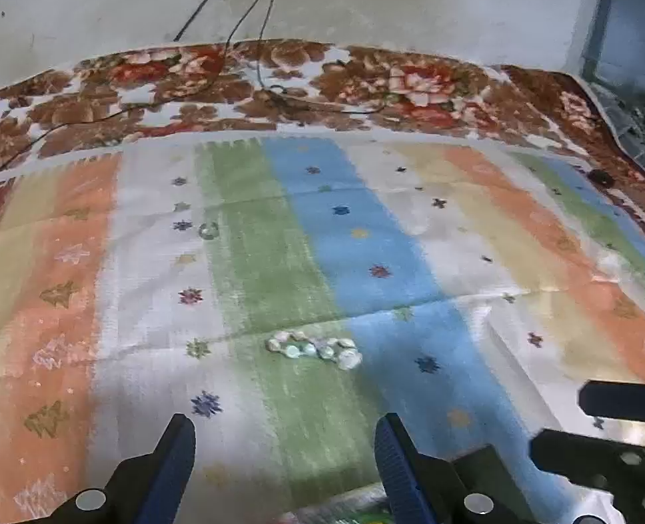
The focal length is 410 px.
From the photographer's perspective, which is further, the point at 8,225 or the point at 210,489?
the point at 8,225

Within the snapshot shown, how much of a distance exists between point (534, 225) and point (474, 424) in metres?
0.383

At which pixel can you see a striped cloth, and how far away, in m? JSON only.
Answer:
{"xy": [376, 257], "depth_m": 0.443}

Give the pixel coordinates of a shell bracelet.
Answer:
(314, 349)

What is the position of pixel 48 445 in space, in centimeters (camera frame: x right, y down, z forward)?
(-20.0, 12.9, 22.7)

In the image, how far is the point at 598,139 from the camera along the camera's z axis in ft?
3.324

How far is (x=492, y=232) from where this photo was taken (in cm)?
52.1

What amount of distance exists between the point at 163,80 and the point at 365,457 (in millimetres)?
877

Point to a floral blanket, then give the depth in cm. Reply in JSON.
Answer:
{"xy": [342, 77], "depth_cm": 90.4}

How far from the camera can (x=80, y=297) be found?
0.345m

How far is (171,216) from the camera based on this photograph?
465 millimetres

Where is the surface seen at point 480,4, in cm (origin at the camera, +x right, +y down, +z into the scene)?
(49.0, -79.6, 100.0)

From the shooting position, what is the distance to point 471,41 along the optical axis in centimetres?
107.7

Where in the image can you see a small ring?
(208, 229)

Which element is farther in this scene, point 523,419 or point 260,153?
point 260,153

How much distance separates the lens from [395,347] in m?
0.354

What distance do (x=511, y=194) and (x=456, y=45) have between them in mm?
712

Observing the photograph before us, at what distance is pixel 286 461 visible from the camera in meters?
0.260

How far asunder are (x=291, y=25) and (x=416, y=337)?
92.5 cm

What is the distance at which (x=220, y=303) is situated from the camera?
0.367 meters

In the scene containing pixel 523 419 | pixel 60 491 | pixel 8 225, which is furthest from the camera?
pixel 8 225
